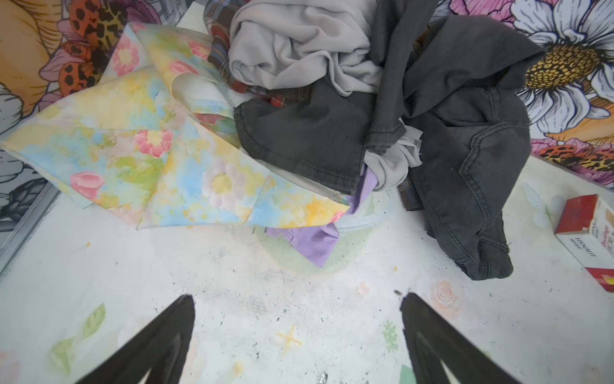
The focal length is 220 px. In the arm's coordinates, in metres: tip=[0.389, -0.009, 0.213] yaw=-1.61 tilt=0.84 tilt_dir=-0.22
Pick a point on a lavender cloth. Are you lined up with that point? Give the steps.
Lavender cloth: pixel (312, 240)
Spot straight below the gripper: (267, 285)
Error right in the picture ≈ 0.058 m
Error up in the picture ≈ 0.052 m
Picture right, in the arm's axes = (cos(yaw), sin(yaw)) = (cos(-1.61), sin(-1.61)) = (-0.039, -0.999)
Picture up, in the arm's axes = (-sin(yaw), cos(yaw)) = (0.999, -0.039)
Move = error right × picture right + error up × picture up = 0.058 × (-0.039, -0.999) + 0.052 × (0.999, -0.039) = (0.050, -0.060) m
Goal = tip + move = (0.389, -0.009) + (0.050, -0.060) = (0.439, -0.069) m
Length of the move = √(0.050² + (-0.060)²) = 0.078 m
Lined up (within 0.02 m)? 0.078 ≥ 0.02, so no
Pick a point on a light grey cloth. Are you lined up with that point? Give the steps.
Light grey cloth: pixel (295, 40)
Spot straight below the gripper: (267, 285)
Error right in the picture ≈ 0.010 m
Error up in the picture ≈ 0.241 m
Picture right, in the arm's axes = (cos(yaw), sin(yaw)) = (cos(-1.61), sin(-1.61)) = (-0.039, -0.999)
Picture up, in the arm's axes = (-sin(yaw), cos(yaw)) = (0.999, -0.039)
Move = error right × picture right + error up × picture up = 0.010 × (-0.039, -0.999) + 0.241 × (0.999, -0.039) = (0.240, -0.019) m
Goal = tip + move = (0.389, -0.009) + (0.240, -0.019) = (0.629, -0.028) m
Length of the move = √(0.240² + (-0.019)²) = 0.241 m
Lined up (within 0.02 m)? 0.241 ≥ 0.02, so no
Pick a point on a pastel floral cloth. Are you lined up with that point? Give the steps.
Pastel floral cloth: pixel (135, 147)
Spot straight below the gripper: (267, 285)
Error right in the picture ≈ -0.169 m
Error up in the picture ≈ 0.147 m
Picture right, in the arm's axes = (cos(yaw), sin(yaw)) = (cos(-1.61), sin(-1.61)) = (-0.039, -0.999)
Picture up, in the arm's axes = (-sin(yaw), cos(yaw)) = (0.999, -0.039)
Move = error right × picture right + error up × picture up = -0.169 × (-0.039, -0.999) + 0.147 × (0.999, -0.039) = (0.153, 0.163) m
Goal = tip + move = (0.389, -0.009) + (0.153, 0.163) = (0.542, 0.154) m
Length of the move = √(0.153² + 0.163²) = 0.224 m
Lined up (within 0.02 m)? 0.224 ≥ 0.02, so no
